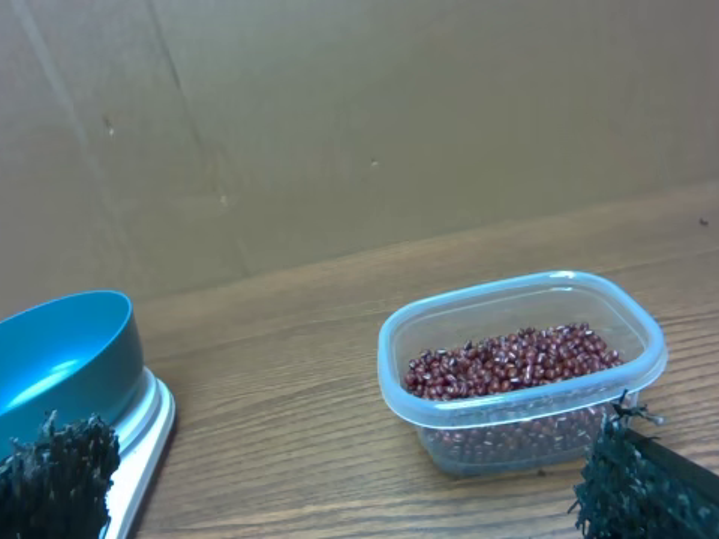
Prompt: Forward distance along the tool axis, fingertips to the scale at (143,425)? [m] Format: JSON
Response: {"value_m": 0.208}

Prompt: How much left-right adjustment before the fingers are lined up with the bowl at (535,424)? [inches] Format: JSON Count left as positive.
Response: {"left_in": -3.7}

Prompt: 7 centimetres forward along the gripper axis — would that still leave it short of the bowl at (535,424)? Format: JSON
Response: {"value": true}

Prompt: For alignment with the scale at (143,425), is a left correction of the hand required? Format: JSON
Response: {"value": true}

